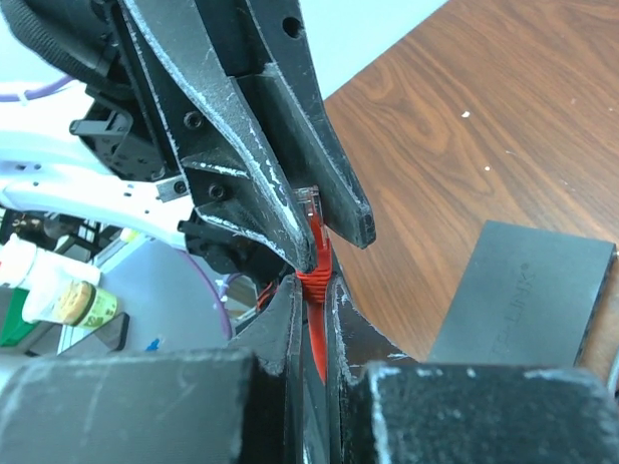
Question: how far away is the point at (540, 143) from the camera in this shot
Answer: 385 millimeters.

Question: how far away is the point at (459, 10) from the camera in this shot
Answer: 553 millimeters.

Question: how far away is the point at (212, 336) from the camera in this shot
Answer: 539 millimeters.

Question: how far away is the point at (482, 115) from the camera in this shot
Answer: 444 millimeters.

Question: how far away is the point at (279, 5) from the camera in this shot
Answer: 135 millimeters.

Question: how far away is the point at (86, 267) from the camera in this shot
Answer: 781 millimeters.

